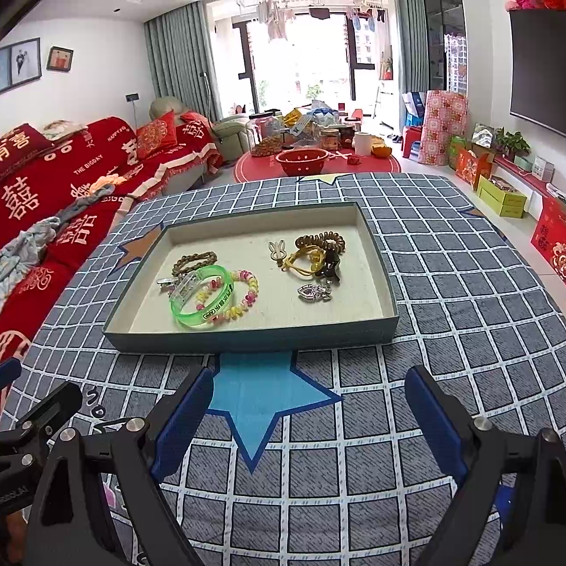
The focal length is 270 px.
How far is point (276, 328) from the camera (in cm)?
20.6
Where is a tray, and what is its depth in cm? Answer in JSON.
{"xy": [359, 305], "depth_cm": 26.2}
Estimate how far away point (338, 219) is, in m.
0.363
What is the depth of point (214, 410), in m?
0.195
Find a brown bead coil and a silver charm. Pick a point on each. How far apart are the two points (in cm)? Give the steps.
Brown bead coil: pixel (330, 240), depth: about 33.9 cm
Silver charm: pixel (311, 291), depth: about 27.3 cm
Offset across the image: about 7.3 cm
Depth offset = 33.9 - 27.3 = 6.6 cm
Straight-line distance = sqrt(offset across the image^2 + depth offset^2) = sqrt(7.3^2 + 6.6^2) = 9.8 cm
